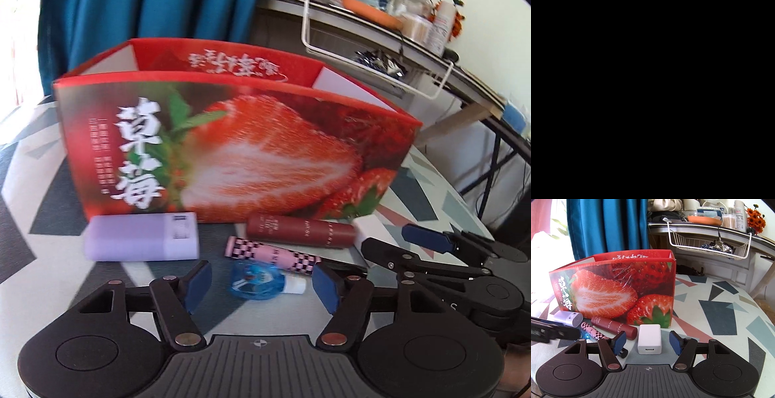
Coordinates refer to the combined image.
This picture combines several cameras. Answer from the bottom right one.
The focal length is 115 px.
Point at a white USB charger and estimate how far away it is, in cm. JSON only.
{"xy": [649, 339], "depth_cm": 16.7}
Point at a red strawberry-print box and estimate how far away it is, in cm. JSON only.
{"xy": [616, 289], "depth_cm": 18.9}
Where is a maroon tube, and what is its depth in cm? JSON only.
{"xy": [614, 325], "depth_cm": 19.6}
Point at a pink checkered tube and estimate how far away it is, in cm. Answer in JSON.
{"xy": [593, 332], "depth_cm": 18.8}
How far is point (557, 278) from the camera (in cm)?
20.0
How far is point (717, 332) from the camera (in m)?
0.194
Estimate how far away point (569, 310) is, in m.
0.247
